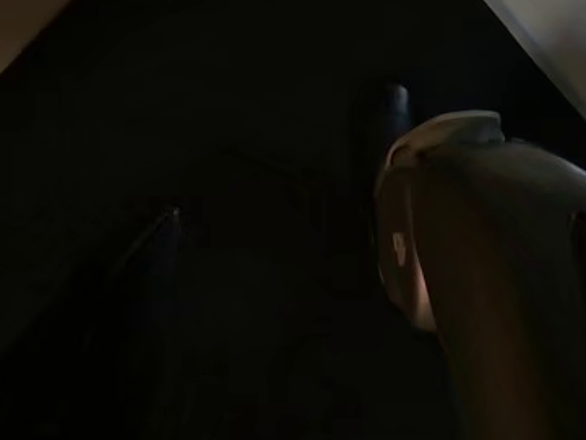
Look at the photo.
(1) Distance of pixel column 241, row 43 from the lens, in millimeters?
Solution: 566 mm
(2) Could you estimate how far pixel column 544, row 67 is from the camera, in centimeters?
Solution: 55.0 cm
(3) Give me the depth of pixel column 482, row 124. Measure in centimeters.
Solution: 32.5 cm
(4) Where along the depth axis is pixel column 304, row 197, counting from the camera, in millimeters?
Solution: 598 mm
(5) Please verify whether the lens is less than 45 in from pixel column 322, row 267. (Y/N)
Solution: Y
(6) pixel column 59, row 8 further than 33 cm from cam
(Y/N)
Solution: Y
